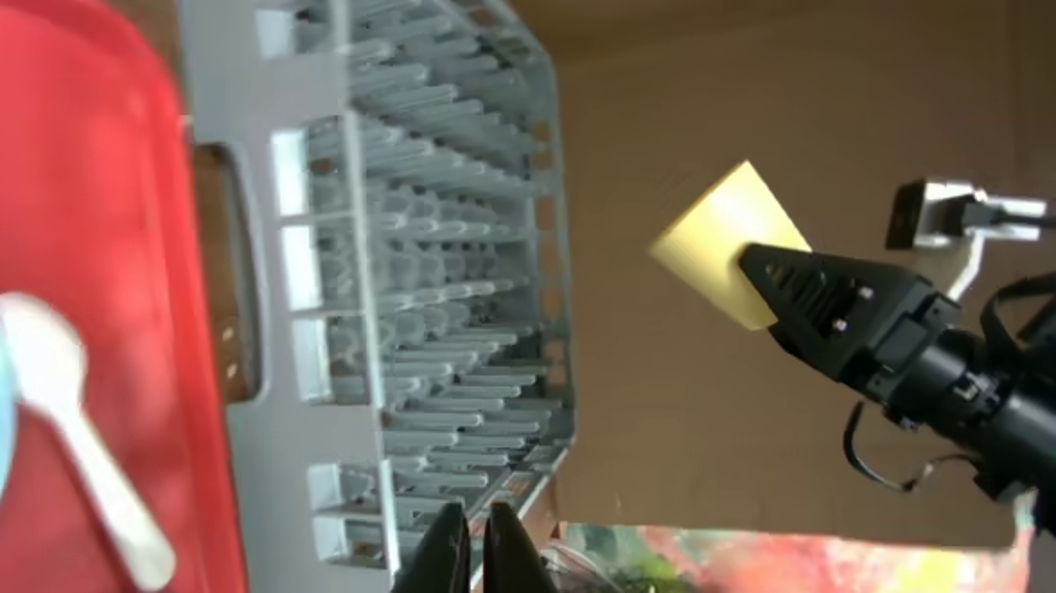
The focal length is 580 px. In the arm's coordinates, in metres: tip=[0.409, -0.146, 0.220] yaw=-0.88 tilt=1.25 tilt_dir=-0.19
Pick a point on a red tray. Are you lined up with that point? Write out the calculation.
Red tray: pixel (47, 177)
Going straight down, the gripper lands: left of the image
Error right in the image ≈ 0.050 m
Error up in the image ≈ 0.126 m
Image right, in the arm's axes = (cos(yaw), sin(yaw)) = (cos(-0.88), sin(-0.88)) = (0.637, -0.771)
Image up, in the arm's axes = (-sin(yaw), cos(yaw)) = (0.771, 0.637)
Move = error right * image right + error up * image up = 0.050 * (0.637, -0.771) + 0.126 * (0.771, 0.637) = (0.129, 0.042) m
Target = tip + move = (0.409, -0.146) + (0.129, 0.042) = (0.538, -0.104) m
Distance to move = sqrt(0.129^2 + 0.042^2) = 0.136 m
Lined up (within 0.02 m)? 0.136 >= 0.02, so no
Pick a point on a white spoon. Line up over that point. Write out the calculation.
White spoon: pixel (44, 344)
Going straight down, the gripper lands: left of the image
Error right in the image ≈ 0.054 m
Error up in the image ≈ 0.051 m
Image right, in the arm's axes = (cos(yaw), sin(yaw)) = (cos(-0.88), sin(-0.88)) = (0.637, -0.771)
Image up, in the arm's axes = (-sin(yaw), cos(yaw)) = (0.771, 0.637)
Move = error right * image right + error up * image up = 0.054 * (0.637, -0.771) + 0.051 * (0.771, 0.637) = (0.074, -0.009) m
Target = tip + move = (0.409, -0.146) + (0.074, -0.009) = (0.483, -0.155) m
Distance to move = sqrt(0.074^2 + (-0.009)^2) = 0.075 m
Already lined up (within 0.02 m)? 0.075 >= 0.02, so no
